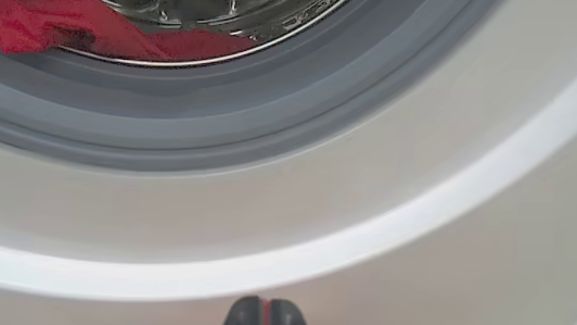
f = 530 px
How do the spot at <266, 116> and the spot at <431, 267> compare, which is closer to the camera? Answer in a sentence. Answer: I'd say the spot at <266, 116>.
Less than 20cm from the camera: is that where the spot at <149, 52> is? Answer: no
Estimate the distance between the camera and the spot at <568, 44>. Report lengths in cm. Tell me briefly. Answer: Estimated at 24.1cm.
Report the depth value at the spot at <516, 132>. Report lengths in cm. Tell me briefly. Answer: Close to 26.5cm.
